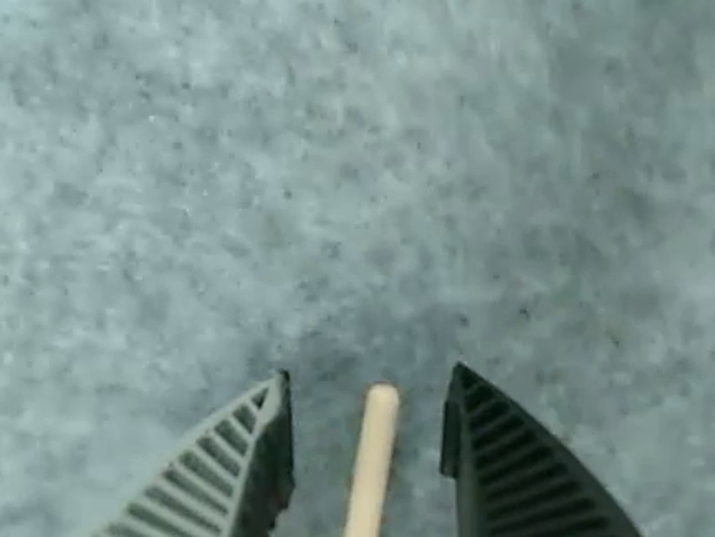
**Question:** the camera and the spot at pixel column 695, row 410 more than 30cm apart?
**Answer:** no

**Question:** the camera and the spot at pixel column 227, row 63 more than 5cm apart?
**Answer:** yes

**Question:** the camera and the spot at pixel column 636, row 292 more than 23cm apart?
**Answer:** no

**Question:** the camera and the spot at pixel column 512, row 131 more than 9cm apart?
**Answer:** yes

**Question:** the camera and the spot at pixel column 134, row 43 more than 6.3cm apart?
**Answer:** yes

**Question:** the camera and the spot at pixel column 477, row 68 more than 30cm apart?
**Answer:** no

